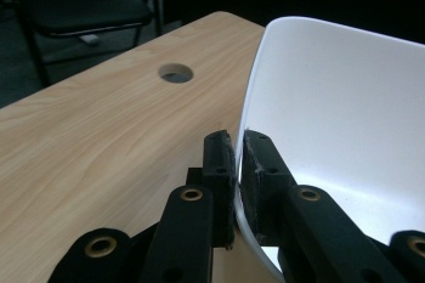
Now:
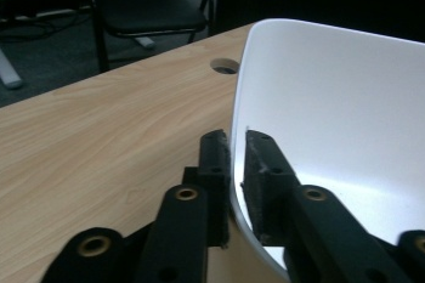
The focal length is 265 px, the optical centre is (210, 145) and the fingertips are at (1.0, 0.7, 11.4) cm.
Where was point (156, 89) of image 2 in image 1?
[95, 112]
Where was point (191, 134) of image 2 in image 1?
[143, 164]
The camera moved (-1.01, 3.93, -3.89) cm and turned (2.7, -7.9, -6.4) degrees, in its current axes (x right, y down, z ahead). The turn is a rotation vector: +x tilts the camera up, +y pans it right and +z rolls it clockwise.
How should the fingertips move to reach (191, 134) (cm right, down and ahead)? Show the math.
In image 1: (143, 164)
Lens distortion: small
With the camera's turn undone = (143, 164) rotated by (-2.7, 7.9, 6.4) degrees = (178, 171)
Disparity in y = 171 - 134 = 37 px
Pixels from centre = 171 - 145 = 26 px
Depth = (focal length × move down - pixels from centre × move ahead) / disparity = (265 × 3.93 - 26 × (-3.89)) / 37 = (1041.45 - (-101.14)) / 37 = 1142.59 / 37 = 30.9 cm
Right of the camera = (x - centre x) × depth / focal length = (191 - 210) × 30.9 / 265 = -2.2 cm
Down from the camera = (y - centre y) × depth / focal length = (134 - 145) × 30.9 / 265 = -1.3 cm
From the fingertips = (right, down, depth) - fingertips = (-2.2, -1.3, 30.9) - (1.0, 0.7, 11.4) = (-3.2, -2.0, 19.5) cm
Is that point where the fingertips would close? no
